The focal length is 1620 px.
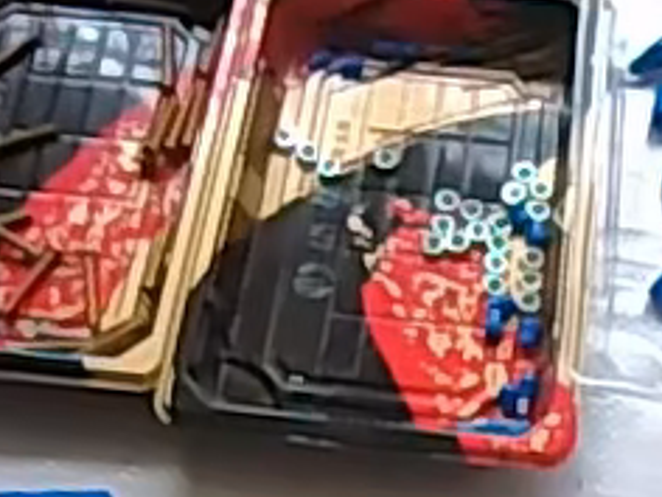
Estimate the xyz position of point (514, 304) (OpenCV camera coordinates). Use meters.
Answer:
(0.053, 0.016, 0.465)

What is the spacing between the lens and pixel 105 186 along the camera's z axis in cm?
50.2

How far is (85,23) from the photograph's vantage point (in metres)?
0.531

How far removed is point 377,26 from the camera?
1.690 ft

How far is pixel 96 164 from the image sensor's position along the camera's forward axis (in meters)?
0.508

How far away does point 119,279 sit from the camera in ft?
1.584

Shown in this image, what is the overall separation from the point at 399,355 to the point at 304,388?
29mm

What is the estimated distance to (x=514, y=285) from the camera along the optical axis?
1.536ft

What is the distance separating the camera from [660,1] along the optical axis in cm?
52.1

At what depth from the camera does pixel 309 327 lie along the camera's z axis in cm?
46.7

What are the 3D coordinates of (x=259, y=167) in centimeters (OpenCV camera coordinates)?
(-2.1, -2.5, 49.5)

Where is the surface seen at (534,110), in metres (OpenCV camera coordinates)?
(0.063, -0.043, 0.502)

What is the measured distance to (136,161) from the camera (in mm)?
507
